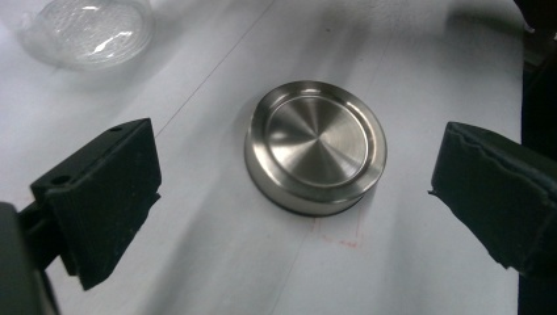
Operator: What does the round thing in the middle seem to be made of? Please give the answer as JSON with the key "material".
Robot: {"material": "metal"}
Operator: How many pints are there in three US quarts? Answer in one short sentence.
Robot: There are six US pints in three US quarts.
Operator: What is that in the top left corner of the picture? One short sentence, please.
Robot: It is a clear, shiny, rounded object that looks like plastic or glass, though I can't tell exactly what it is.
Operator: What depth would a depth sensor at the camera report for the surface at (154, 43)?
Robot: ~17.8 cm
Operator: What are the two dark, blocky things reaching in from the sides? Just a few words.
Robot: The gripper's fingers
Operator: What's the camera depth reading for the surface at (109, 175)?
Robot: ~6.4 cm
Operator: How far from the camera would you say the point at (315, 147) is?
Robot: ~14.4 cm
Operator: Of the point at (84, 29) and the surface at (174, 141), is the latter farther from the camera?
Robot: no
